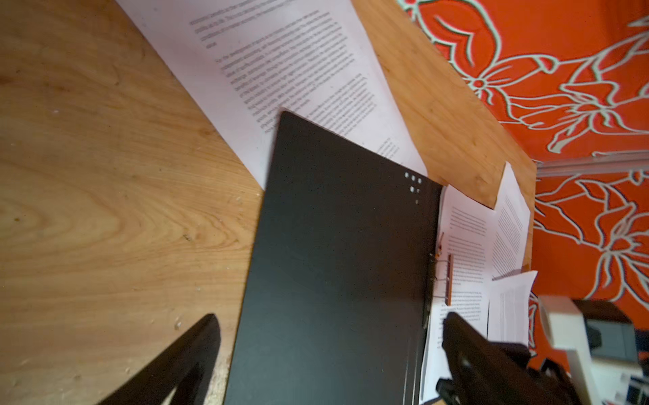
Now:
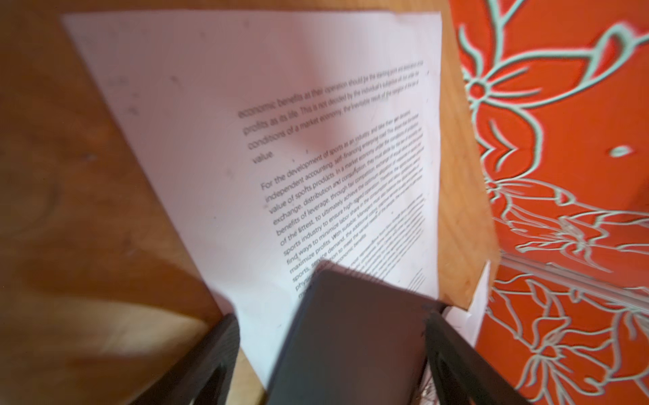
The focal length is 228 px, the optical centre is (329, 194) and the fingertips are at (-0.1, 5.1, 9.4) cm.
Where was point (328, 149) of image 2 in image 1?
[253, 40]
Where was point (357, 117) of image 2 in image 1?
[269, 19]
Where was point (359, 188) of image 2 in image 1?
[289, 65]
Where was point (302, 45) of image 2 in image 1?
out of view
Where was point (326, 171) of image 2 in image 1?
[257, 54]
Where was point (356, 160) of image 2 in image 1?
[279, 47]
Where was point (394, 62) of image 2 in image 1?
out of view
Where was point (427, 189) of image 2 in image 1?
[365, 70]
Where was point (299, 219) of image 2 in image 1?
[248, 83]
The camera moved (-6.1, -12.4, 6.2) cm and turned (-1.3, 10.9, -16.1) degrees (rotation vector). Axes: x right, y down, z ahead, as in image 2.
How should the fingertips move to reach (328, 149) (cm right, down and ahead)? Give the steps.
Same point in image 1: (253, 40)
Lens distortion: small
Corrected for the turn = (253, 40) rotated by (1.3, -10.9, 16.1) degrees = (252, -1)
Disparity in y = -1 - 149 = -150 px
Pixels from centre = -1 - 194 = -195 px
Depth = (focal length * move down - pixels from centre * move ahead) / disparity = (228 * (-12.4) - (-195) * 6.2) / (-150) = (-2827.2 - (-1209)) / (-150) = -1618.2 / (-150) = 10.8 cm
Right of the camera = (x - centre x) * depth / focal length = (328 - 329) * 10.8 / 228 = 0.0 cm
Down from the camera = (y - centre y) * depth / focal length = (149 - 194) * 10.8 / 228 = -2.1 cm
From the fingertips = (right, down, depth) - fingertips = (0.0, -2.1, 10.8) - (-0.1, 5.1, 9.4) = (0.1, -7.2, 1.4) cm
Between the fingers? no
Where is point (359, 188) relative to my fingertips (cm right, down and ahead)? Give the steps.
Same point in image 1: (289, 65)
Lens distortion: small, but non-square pixels can throw off triangulation
Estimated depth ~ 14.2 cm
Right of the camera = (x - centre x) * depth / focal length = (359 - 329) * 14.2 / 228 = 1.9 cm
Down from the camera = (y - centre y) * depth / focal length = (188 - 194) * 14.2 / 228 = -0.4 cm
From the fingertips = (right, down, depth) - fingertips = (1.9, -0.4, 14.2) - (-0.1, 5.1, 9.4) = (2.0, -5.5, 4.8) cm
Between the fingers? no
